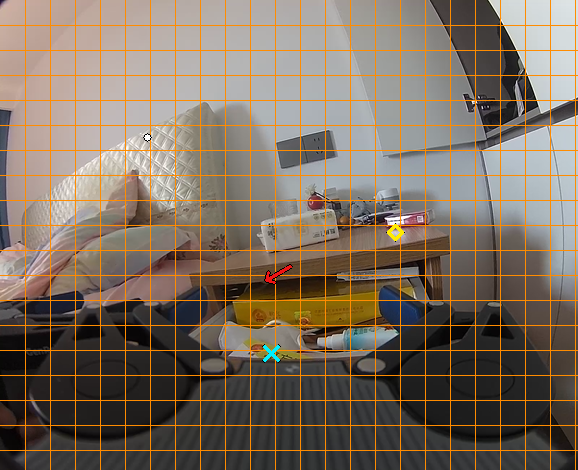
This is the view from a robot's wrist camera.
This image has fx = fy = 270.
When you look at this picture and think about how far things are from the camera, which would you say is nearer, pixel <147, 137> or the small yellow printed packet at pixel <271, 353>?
the small yellow printed packet at pixel <271, 353>
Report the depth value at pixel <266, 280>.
38 cm
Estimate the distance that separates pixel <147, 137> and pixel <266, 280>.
74 cm
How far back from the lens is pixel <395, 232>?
42 cm
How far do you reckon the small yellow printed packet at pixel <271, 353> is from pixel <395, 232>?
27 cm
